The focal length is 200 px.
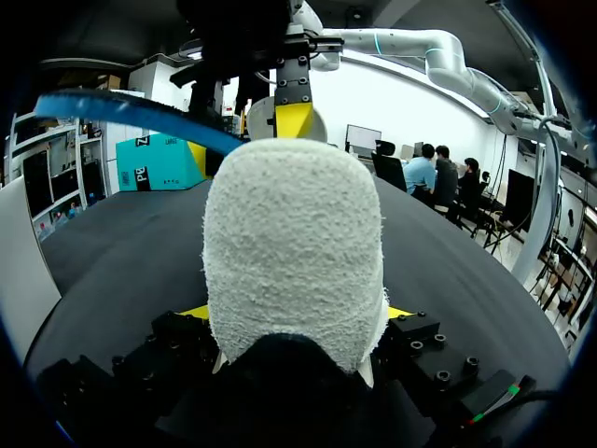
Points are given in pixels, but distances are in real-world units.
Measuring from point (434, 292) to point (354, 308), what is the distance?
7.47 inches

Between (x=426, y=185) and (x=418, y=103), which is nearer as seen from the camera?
(x=426, y=185)

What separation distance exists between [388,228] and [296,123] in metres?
0.281

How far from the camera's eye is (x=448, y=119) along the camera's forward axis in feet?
8.658

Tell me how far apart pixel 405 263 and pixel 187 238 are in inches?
11.44

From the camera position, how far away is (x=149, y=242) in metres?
0.216

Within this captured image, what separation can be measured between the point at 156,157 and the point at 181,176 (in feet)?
0.326

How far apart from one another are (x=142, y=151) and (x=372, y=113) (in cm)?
341.3

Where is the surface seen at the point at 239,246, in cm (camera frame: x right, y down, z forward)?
(-1.5, 0.5, 5.1)

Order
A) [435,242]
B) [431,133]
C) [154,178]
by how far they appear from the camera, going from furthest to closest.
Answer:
[431,133] → [154,178] → [435,242]

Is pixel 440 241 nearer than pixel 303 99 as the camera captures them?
No

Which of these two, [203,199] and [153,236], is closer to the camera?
[153,236]

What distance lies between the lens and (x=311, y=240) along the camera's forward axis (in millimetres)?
48

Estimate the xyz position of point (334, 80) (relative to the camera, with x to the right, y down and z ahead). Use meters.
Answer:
(0.621, -2.454, 2.550)

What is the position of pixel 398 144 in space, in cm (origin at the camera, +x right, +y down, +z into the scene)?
(182.1, -151.4, 295.6)

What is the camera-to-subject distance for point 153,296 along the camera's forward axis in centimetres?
13.8

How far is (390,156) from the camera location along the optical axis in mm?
1733

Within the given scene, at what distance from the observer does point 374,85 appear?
254.5 cm

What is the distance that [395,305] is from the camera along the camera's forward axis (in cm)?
15.9

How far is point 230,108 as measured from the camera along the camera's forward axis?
107.17 inches

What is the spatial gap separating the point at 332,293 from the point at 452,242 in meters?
0.383

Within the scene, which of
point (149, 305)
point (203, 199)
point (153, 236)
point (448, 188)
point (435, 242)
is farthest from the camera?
point (448, 188)

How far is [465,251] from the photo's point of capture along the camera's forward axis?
0.861ft
